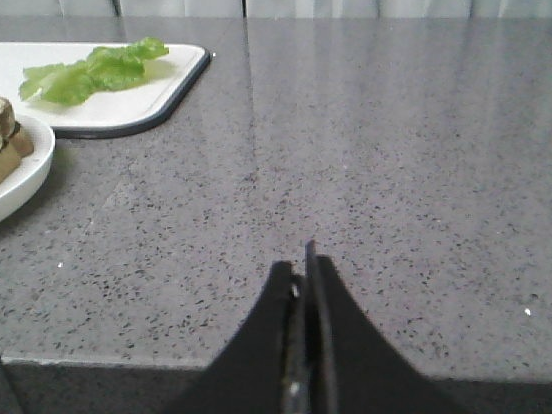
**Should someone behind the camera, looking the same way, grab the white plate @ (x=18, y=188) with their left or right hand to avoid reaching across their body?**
left

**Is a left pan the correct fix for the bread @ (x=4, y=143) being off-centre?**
yes

